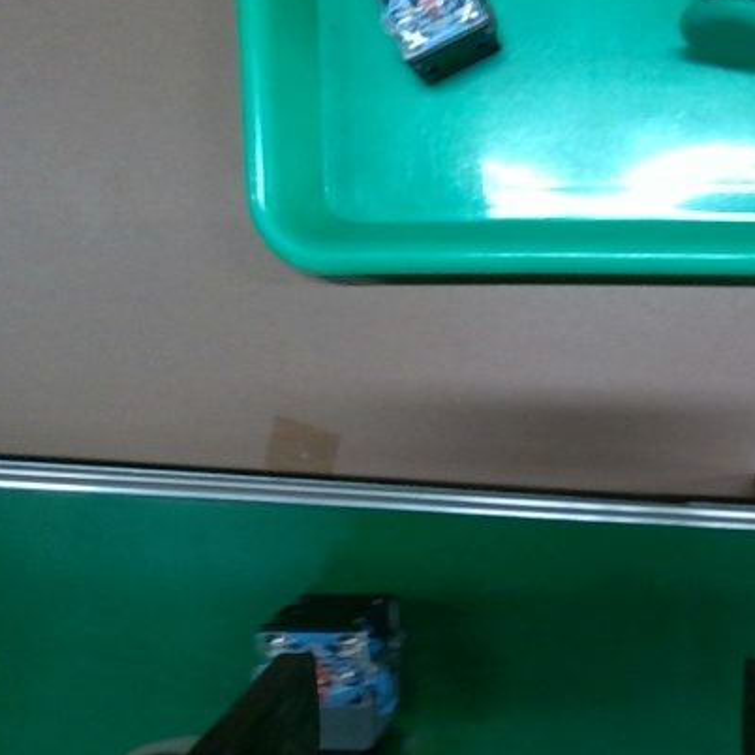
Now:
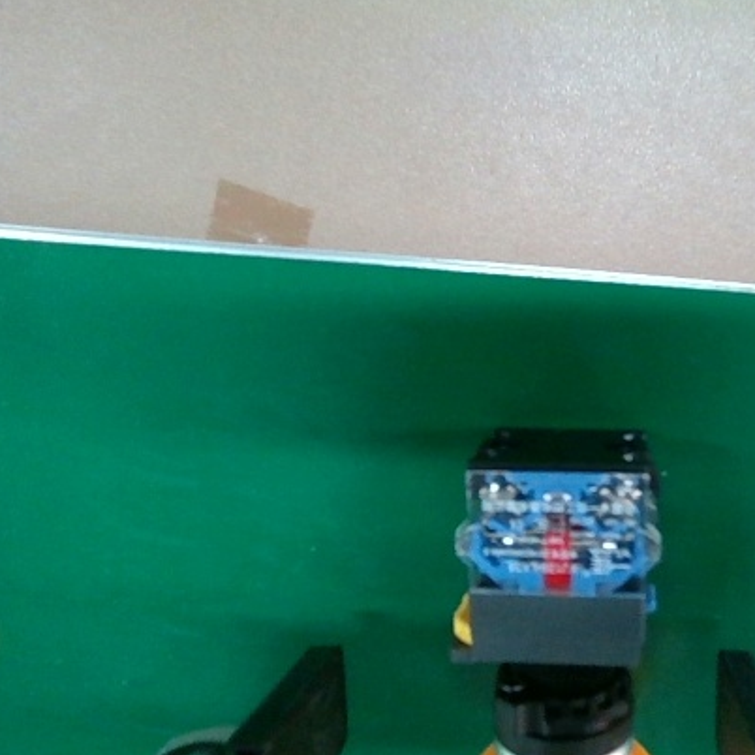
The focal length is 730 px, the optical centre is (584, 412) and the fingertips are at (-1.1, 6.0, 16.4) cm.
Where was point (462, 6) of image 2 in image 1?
[441, 301]
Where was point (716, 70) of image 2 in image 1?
[616, 336]
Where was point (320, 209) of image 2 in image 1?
[345, 434]
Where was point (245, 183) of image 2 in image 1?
[293, 417]
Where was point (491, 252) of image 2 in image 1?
[454, 464]
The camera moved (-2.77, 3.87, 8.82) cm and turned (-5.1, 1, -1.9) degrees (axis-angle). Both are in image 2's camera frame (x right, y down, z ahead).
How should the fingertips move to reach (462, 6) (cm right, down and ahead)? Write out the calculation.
In image 1: (441, 301)
Lens distortion: small
Without the rotation = (441, 301) rotated by (5.1, -1, 1.9) degrees = (430, 228)
Disparity in y = 228 - 6 = 222 px
Pixels from centre = 228 - 412 = -184 px
Depth = (focal length * move down - pixels from centre * move ahead) / disparity = (730 * 3.87 - (-184) * 8.82) / 222 = (2825.1 - (-1622.88)) / 222 = 4447.98 / 222 = 20.0 cm
Right of the camera ~ -3.4 cm
Down from the camera ~ -11.3 cm
Offset = (right, down, depth) - fingertips = (-3.4, -11.3, 20.0) - (-1.1, 6.0, 16.4) = (-2.3, -17.3, 3.6) cm
Between the fingers? no
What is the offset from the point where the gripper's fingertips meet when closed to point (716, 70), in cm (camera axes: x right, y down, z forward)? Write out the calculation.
In image 1: (616, 336)
Lens distortion: small
Without the rotation = (616, 336) rotated by (5.1, -1, 1.9) degrees = (607, 271)
Disparity in y = 271 - 70 = 201 px
Pixels from centre = 271 - 412 = -141 px
Depth = (focal length * move down - pixels from centre * move ahead) / disparity = (730 * 3.87 - (-141) * 8.82) / 201 = (2825.1 - (-1243.62)) / 201 = 4068.72 / 201 = 20.2 cm
Right of the camera = (x - centre x) * depth / focal length = (716 - 584) * 20.2 / 730 = 3.7 cm
Down from the camera = (y - centre y) * depth / focal length = (70 - 412) * 20.2 / 730 = -9.5 cm
Offset = (right, down, depth) - fingertips = (3.7, -9.5, 20.2) - (-1.1, 6.0, 16.4) = (4.8, -15.5, 3.8) cm
Between the fingers? no
